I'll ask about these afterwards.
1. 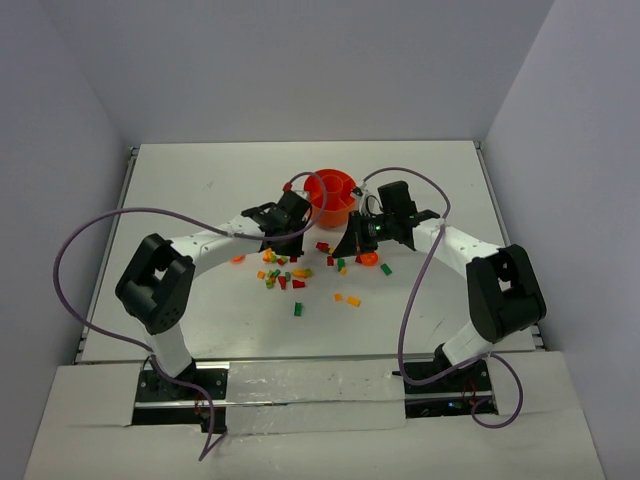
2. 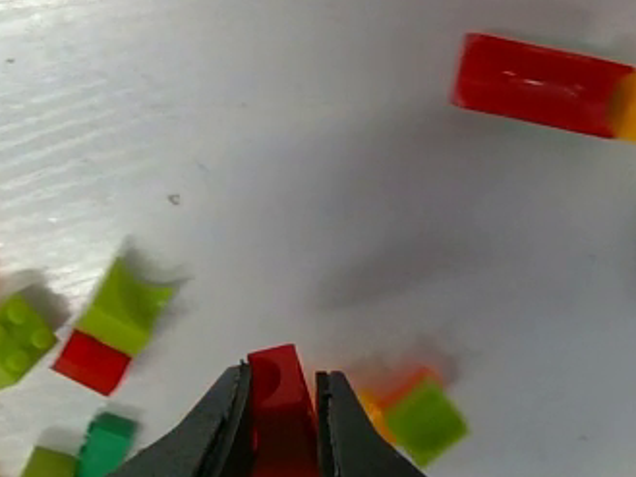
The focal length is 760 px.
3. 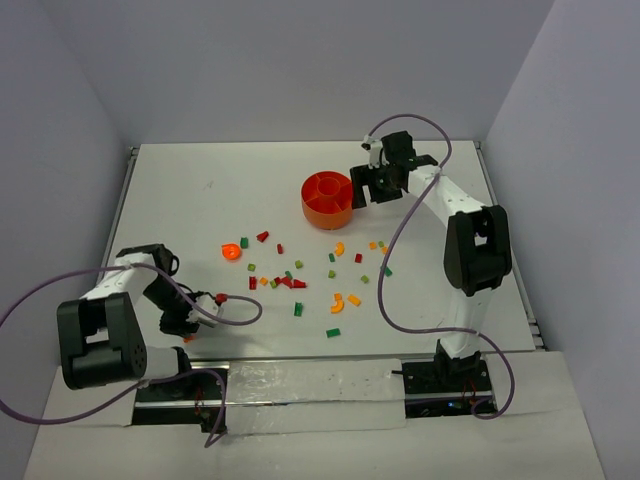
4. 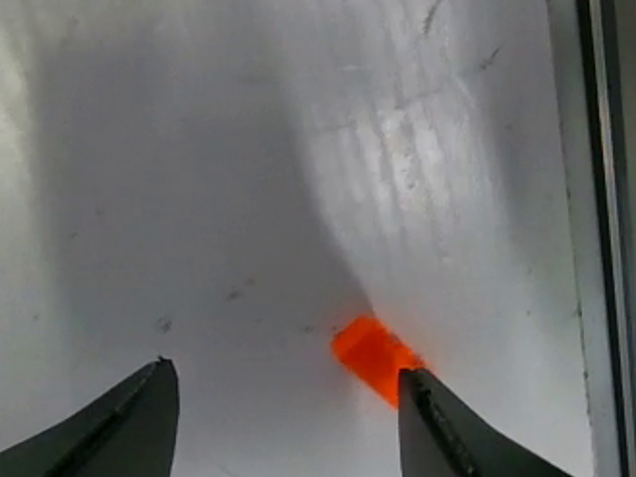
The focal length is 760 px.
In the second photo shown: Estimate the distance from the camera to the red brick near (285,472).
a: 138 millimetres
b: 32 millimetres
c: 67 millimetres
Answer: a
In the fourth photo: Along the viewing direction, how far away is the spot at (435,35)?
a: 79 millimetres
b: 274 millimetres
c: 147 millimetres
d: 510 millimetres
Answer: c
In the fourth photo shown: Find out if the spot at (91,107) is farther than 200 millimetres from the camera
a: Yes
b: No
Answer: b
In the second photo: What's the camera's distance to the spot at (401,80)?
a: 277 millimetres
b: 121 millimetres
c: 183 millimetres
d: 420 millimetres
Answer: c
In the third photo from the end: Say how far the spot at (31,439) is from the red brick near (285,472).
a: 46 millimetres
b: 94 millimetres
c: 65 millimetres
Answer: b
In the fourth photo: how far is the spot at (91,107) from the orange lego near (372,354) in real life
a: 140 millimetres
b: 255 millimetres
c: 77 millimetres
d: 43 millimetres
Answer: c
